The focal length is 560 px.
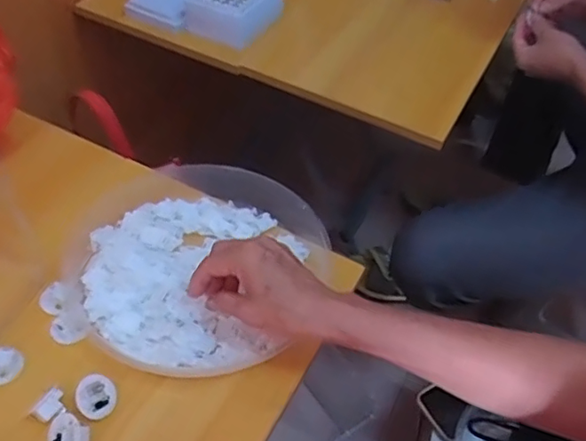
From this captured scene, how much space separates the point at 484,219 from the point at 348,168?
0.541 metres

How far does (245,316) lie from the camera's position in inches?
16.56

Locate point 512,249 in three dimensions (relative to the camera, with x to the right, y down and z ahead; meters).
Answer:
(0.277, 0.036, 0.704)

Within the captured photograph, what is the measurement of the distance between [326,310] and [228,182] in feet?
0.767

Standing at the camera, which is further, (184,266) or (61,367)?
(184,266)

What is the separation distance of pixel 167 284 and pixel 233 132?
647 millimetres

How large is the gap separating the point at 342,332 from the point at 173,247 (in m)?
0.212

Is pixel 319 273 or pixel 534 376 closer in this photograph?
pixel 534 376

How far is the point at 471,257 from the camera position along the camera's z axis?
707mm

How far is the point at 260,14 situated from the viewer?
0.809 meters

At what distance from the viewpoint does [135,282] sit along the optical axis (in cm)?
49.8

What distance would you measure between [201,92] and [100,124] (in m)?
0.267

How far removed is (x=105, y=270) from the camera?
1.640 ft

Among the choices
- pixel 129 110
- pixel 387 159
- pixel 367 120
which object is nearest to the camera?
pixel 367 120

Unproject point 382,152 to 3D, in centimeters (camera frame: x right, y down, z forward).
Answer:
(19.8, -15.1, 123.7)

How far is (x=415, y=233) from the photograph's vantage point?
2.363ft

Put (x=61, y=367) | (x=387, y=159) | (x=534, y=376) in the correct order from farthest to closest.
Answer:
(x=387, y=159)
(x=61, y=367)
(x=534, y=376)

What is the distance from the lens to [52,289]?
1.590ft

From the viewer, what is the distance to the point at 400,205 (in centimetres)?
128.3

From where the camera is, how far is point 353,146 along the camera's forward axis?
122.7cm

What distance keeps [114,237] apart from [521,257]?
49.7 centimetres

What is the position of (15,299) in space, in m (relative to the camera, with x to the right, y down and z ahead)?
(-0.239, 0.068, 0.482)
